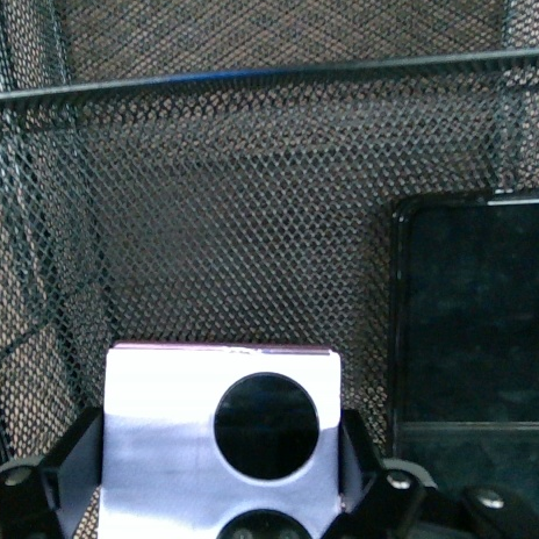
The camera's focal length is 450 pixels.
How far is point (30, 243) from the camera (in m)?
0.198
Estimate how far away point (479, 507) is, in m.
0.097
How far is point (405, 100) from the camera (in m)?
0.250
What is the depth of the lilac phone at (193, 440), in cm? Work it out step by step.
Actual size ≈ 7.1 cm
Opposite edges: (103, 440), (337, 440)
Size in pixels = 337 - 103 = 234 px
Depth = focal length × actual size / size in pixels = 450 × 7.1 / 234 = 13.7 cm
